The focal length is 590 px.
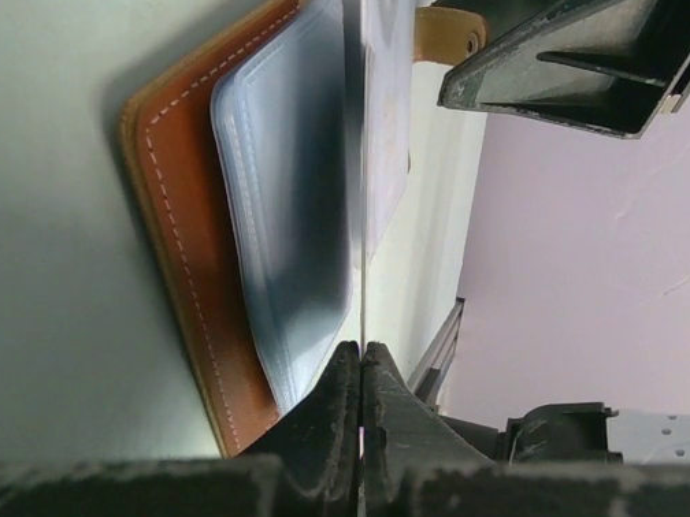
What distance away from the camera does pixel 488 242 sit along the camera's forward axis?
712mm

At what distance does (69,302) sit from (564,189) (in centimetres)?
66.1

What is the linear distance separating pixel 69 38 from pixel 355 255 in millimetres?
120

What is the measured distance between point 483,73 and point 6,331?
0.586 ft

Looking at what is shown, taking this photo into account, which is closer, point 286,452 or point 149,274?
point 286,452

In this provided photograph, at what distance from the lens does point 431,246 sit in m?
0.41

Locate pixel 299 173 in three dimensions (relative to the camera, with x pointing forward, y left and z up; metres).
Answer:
(0.137, 0.010, 0.020)

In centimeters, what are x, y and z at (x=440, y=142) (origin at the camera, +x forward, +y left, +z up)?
(37.1, -6.0, 7.2)

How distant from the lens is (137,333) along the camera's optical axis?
10.5 cm

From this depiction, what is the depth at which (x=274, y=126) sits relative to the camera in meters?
0.12

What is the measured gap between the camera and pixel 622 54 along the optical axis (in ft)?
0.71

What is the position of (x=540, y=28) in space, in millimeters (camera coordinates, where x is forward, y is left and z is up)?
(200, -67, 78)

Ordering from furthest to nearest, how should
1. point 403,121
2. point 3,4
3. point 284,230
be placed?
point 403,121, point 284,230, point 3,4

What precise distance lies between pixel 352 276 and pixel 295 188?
0.06m

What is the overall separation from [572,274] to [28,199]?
68.3 cm

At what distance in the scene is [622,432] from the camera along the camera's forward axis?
15.21 inches

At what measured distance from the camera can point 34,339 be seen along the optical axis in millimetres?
83

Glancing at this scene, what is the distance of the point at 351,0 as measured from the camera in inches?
5.73

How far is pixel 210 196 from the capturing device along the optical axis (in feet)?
0.37

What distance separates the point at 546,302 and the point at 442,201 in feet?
1.12

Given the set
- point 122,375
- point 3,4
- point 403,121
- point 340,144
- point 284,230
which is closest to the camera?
point 3,4

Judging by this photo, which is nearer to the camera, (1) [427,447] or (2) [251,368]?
(1) [427,447]

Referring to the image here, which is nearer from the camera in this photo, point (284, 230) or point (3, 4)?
point (3, 4)
